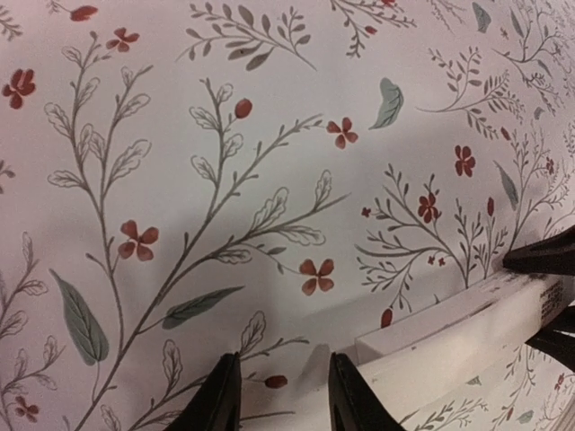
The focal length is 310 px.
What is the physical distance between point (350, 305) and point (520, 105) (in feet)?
0.571

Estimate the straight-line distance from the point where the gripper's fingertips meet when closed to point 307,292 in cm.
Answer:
2.8

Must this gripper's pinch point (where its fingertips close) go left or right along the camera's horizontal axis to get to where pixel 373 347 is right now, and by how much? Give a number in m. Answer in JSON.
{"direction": "right", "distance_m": 0.031}

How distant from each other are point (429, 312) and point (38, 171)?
0.519ft

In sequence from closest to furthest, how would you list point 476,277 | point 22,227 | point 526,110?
1. point 22,227
2. point 476,277
3. point 526,110

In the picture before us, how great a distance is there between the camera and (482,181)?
0.134 meters

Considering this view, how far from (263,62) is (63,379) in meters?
0.140

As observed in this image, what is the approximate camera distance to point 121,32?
9.3 centimetres

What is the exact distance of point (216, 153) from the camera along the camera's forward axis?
3.94 inches

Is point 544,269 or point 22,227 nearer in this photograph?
point 22,227

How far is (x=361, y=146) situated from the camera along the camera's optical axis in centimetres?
11.5

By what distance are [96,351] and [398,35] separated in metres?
0.185

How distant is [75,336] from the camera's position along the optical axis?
0.082 metres

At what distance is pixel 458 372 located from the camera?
3.50 inches

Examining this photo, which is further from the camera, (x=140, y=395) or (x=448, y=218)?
(x=448, y=218)

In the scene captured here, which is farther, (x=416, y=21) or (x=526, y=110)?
(x=526, y=110)

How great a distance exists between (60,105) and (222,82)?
6.1 centimetres

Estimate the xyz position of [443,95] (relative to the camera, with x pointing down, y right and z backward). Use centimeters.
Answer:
(-5.7, 7.8, -13.1)

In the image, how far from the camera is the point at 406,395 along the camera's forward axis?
0.083 meters

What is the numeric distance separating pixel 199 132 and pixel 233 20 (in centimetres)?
5.0

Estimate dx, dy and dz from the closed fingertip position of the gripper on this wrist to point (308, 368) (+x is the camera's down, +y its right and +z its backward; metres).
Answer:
(0.006, 0.008, -0.010)

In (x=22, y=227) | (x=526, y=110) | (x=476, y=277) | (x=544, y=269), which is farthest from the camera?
(x=526, y=110)

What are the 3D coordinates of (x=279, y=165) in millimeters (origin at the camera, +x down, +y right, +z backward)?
(-16, -2, -106)

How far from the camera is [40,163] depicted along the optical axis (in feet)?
0.271

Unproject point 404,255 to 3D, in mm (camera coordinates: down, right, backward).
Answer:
(18, 49, -117)

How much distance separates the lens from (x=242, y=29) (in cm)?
10.6

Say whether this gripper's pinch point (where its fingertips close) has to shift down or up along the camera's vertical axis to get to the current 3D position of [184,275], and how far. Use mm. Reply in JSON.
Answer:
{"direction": "up", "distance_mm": 32}
